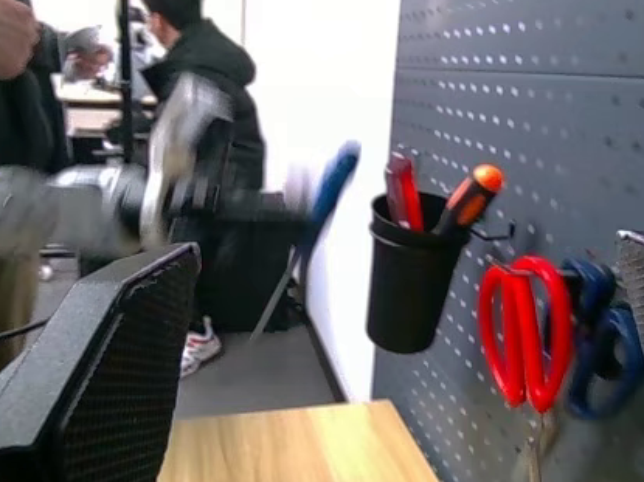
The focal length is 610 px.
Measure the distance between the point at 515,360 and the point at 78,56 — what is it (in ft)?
2.676

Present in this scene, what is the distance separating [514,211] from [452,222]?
5.5cm

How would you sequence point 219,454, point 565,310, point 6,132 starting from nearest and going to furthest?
point 565,310 → point 219,454 → point 6,132

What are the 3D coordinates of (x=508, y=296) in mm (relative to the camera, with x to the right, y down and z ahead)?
(103, 31, 335)

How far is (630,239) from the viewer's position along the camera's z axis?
10.1 centimetres

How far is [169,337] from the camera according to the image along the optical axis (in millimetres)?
90

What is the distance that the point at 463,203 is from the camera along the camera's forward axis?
0.428 metres

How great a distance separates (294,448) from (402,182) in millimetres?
369

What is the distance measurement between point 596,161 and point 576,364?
12.2 centimetres

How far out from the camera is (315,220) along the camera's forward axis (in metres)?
0.422

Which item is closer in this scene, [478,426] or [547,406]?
[547,406]

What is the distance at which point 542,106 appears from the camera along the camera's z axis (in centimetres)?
41.2

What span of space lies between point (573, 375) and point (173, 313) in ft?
1.009

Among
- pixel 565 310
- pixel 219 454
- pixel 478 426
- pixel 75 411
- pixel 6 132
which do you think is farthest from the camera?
pixel 6 132

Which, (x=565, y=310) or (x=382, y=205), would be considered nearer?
(x=565, y=310)

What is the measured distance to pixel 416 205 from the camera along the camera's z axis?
1.396 feet

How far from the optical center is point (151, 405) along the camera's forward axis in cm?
8.1

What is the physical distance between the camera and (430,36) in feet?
2.013

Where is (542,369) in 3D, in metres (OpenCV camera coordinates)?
(0.124, 0.072, 0.338)

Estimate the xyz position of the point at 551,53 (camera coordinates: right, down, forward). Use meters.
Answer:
(0.155, -0.127, 0.399)

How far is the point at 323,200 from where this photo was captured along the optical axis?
0.410 metres

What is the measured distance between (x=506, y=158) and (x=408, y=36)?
0.273m

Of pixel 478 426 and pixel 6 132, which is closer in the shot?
pixel 478 426
